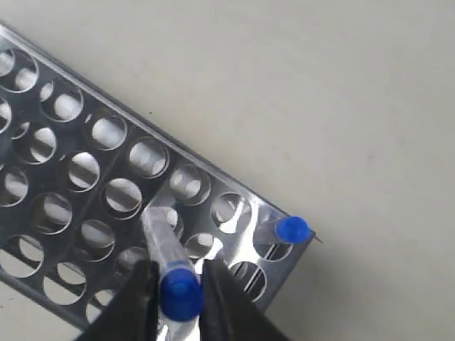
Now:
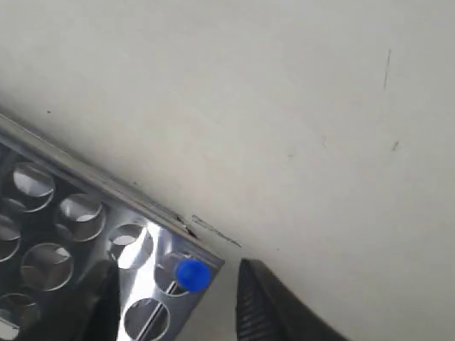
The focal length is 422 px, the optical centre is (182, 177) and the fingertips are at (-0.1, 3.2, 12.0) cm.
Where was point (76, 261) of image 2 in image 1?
[185, 224]
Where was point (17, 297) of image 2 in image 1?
[138, 251]
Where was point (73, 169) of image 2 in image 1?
[185, 144]
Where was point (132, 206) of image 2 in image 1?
[234, 178]
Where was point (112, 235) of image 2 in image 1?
[215, 202]
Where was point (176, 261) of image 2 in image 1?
[275, 223]
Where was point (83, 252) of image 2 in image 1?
[191, 216]
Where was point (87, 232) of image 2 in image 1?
[195, 199]
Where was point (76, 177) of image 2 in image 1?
[188, 151]
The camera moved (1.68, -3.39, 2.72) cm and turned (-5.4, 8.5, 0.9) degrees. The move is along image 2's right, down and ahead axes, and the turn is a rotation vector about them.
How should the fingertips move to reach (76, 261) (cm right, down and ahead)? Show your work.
Match in image 1: (185, 224)
Lens distortion: small
Corrected for the turn = (185, 224) rotated by (5.4, -8.5, -0.9) degrees = (123, 185)
Parallax in y = 185 - 261 = -76 px
Pixels from centre = 185 - 177 = 8 px
Depth = (focal length · move down - pixels from centre · move ahead) / parallax = (422 · (-3.39) - 8 · 2.72) / (-76) = (-1430.58 - 21.76) / (-76) = -1452.34 / (-76) = 19.1 cm
Right of the camera = (x - centre x) · depth / focal length = (76 - 182) · 19.1 / 422 = -4.8 cm
Down from the camera = (y - centre y) · depth / focal length = (261 - 177) · 19.1 / 422 = 3.8 cm
Offset = (right, down, depth) - fingertips = (-4.8, 3.8, 19.1) - (-0.1, 3.2, 12.0) = (-4.7, 0.6, 7.1) cm
Would the fingertips close on that exact spot? no
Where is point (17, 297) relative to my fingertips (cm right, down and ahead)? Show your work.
Match in image 1: (138, 251)
Lens distortion: small
Corrected for the turn = (138, 251) rotated by (5.4, -8.5, -0.9) degrees = (75, 213)
Parallax in y = 213 - 297 = -84 px
Pixels from centre = 213 - 177 = 36 px
Depth = (focal length · move down - pixels from centre · move ahead) / parallax = (422 · (-3.39) - 36 · 2.72) / (-84) = (-1430.58 - 97.92) / (-84) = -1528.5 / (-84) = 18.2 cm
Right of the camera = (x - centre x) · depth / focal length = (17 - 182) · 18.2 / 422 = -7.1 cm
Down from the camera = (y - centre y) · depth / focal length = (297 - 177) · 18.2 / 422 = 5.2 cm
Offset = (right, down, depth) - fingertips = (-7.1, 5.2, 18.2) - (-0.1, 3.2, 12.0) = (-7.0, 2.0, 6.2) cm
Would the fingertips close on that exact spot? no
